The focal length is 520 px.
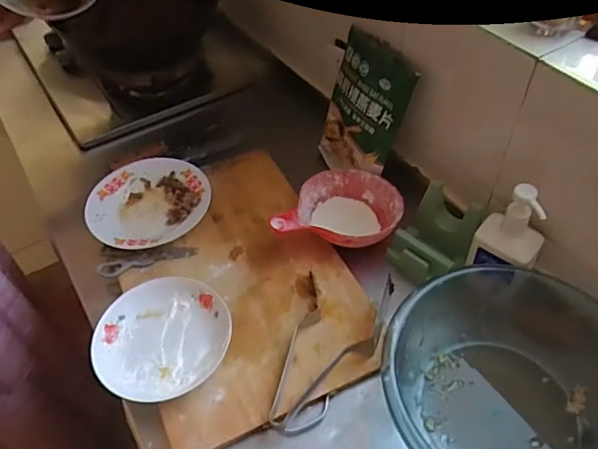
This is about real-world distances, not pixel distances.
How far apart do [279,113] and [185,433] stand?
0.688 m

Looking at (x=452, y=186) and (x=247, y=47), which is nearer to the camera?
(x=452, y=186)

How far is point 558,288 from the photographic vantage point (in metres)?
0.722

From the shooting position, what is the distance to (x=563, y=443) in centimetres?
67.8

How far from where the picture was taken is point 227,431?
661mm

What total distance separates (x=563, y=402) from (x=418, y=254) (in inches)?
10.99

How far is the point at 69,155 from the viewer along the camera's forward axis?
105.1 cm

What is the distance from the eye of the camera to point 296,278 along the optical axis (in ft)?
2.683

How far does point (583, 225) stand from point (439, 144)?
255 mm

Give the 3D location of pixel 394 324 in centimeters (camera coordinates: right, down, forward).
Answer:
(11.8, 12.3, 64.3)

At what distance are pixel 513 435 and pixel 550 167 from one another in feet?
1.216

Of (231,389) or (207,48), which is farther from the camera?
(207,48)

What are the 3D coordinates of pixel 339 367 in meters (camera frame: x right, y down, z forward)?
(0.055, 0.194, 0.706)

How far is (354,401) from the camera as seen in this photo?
2.291 feet

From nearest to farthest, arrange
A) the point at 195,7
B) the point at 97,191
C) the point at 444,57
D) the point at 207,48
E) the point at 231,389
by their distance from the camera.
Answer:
the point at 231,389
the point at 444,57
the point at 97,191
the point at 195,7
the point at 207,48

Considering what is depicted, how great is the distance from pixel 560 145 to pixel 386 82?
28.1cm

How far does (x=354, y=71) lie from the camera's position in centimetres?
89.2

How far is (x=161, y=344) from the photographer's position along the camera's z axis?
29.23 inches

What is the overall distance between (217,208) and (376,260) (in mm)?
292

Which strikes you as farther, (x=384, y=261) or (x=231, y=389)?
(x=384, y=261)

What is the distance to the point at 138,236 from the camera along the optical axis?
87.1 cm

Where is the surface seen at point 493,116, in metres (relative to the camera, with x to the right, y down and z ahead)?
(0.284, -0.158, 0.762)

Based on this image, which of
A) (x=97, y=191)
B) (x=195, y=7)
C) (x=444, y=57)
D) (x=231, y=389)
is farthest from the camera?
(x=195, y=7)
